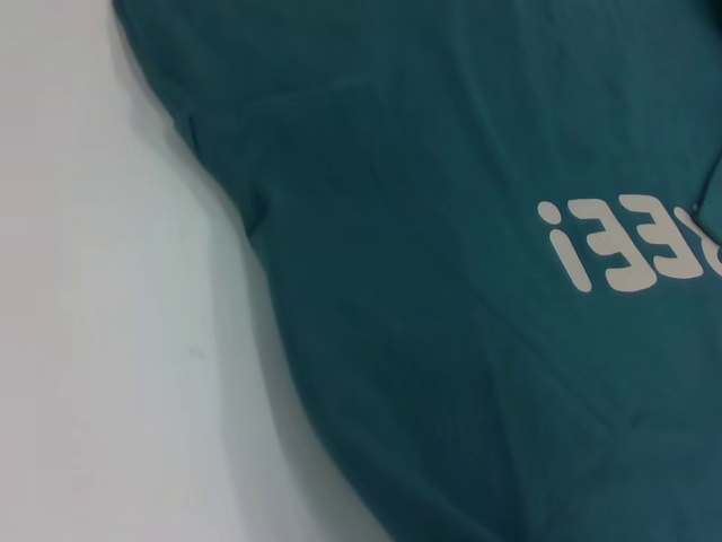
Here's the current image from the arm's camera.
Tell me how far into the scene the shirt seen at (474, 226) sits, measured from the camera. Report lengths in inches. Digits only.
12.1
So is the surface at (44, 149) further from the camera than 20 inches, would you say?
No.
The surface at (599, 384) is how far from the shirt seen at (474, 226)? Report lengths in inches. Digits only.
3.3
